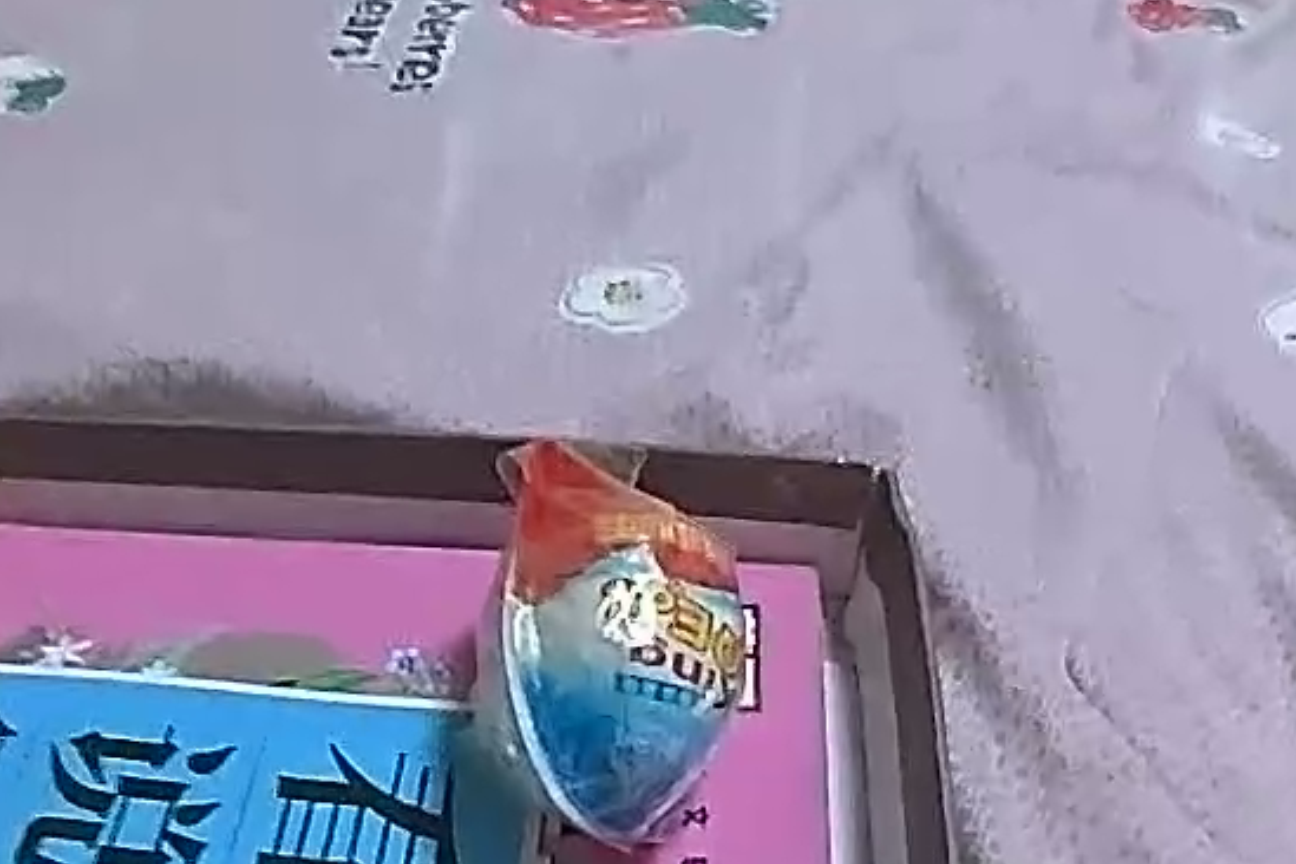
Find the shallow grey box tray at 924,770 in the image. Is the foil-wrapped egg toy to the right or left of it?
Left.

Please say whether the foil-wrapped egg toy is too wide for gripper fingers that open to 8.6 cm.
No.

